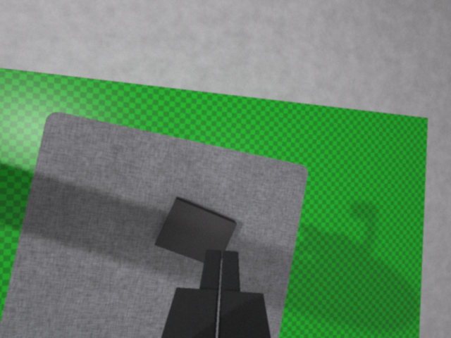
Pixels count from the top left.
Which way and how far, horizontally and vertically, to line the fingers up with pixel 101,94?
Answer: left: 0.205 m, up: 0.114 m
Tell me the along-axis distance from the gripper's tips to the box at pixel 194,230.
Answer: 0.164 m
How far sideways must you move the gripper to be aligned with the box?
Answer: left: 0.053 m
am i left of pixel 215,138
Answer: no
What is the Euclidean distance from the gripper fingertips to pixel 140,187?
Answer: 0.241 m
